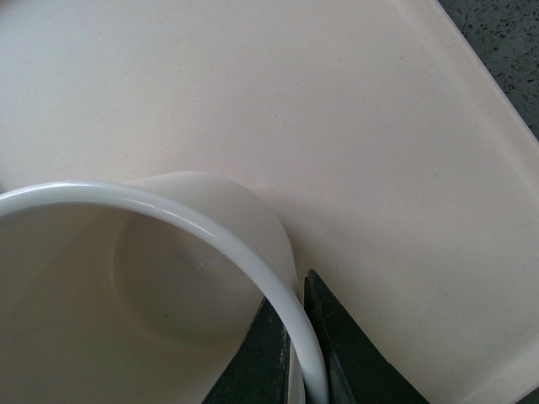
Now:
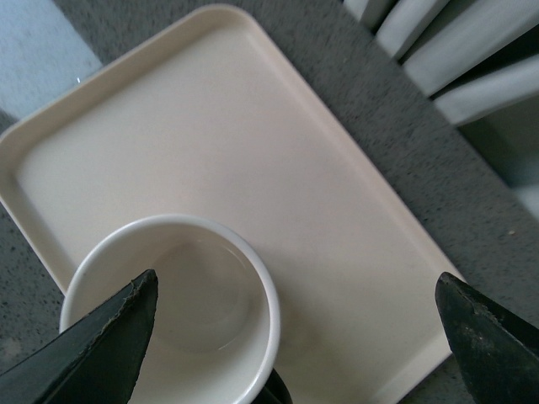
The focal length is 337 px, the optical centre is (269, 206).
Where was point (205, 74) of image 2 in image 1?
out of view
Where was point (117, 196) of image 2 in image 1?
[83, 119]
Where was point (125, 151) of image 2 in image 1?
[91, 49]
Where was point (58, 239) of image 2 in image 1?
[2, 183]
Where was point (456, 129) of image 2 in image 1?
out of view
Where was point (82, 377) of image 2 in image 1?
on the gripper
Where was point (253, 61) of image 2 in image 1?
out of view
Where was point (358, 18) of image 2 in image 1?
out of view
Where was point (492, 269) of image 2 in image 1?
out of view
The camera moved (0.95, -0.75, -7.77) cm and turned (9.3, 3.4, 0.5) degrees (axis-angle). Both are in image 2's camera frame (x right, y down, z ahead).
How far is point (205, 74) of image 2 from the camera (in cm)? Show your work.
Same point in image 1: out of view, so can't triangulate
Depth ≈ 24.7 cm
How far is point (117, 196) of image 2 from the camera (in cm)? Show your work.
Same point in image 1: (83, 119)
Lens distortion: small
Without the rotation = (83, 119) rotated by (-9.3, -3.4, -0.5) degrees = (61, 175)
Shift in x = 61 - 117 = -56 px
Pixels from centre = 61 - 269 = -208 px
Depth = (focal length × move right - pixels from centre × move ahead) / shift = (337 × 0.95 - (-208) × (-7.77)) / (-56) = (320.15 - 1616.16) / (-56) = -1296.01 / (-56) = 23.1 cm
